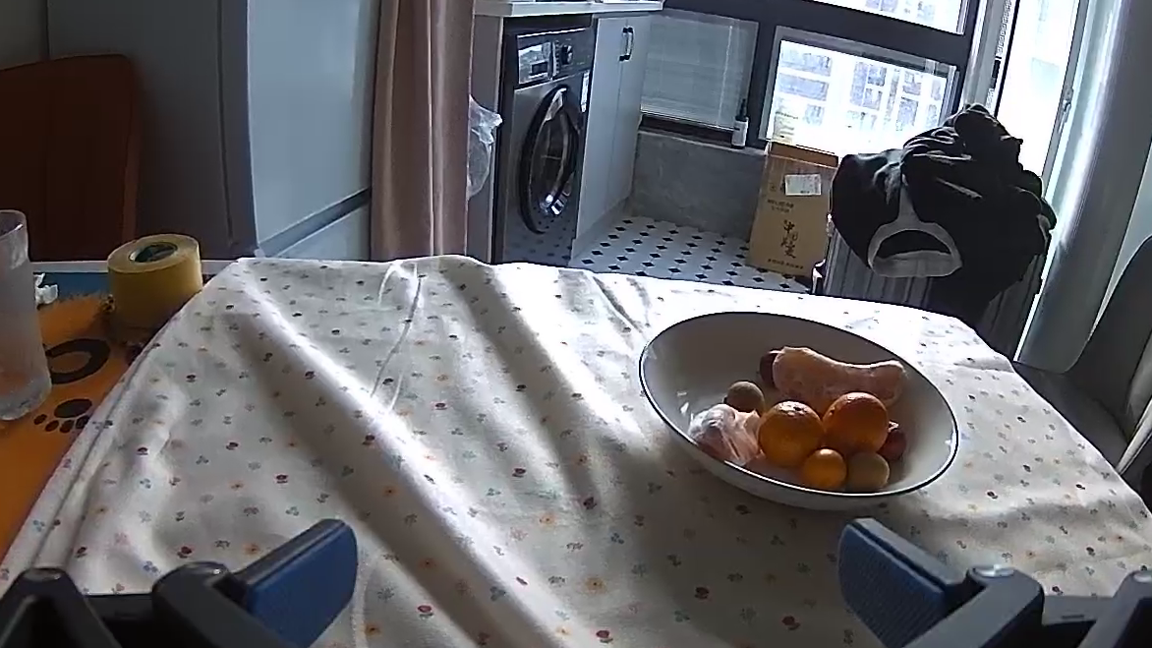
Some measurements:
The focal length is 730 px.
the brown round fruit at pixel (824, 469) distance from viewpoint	39 centimeters
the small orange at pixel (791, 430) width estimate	4 centimeters
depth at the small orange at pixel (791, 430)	41 centimeters
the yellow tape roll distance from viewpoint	48 centimeters
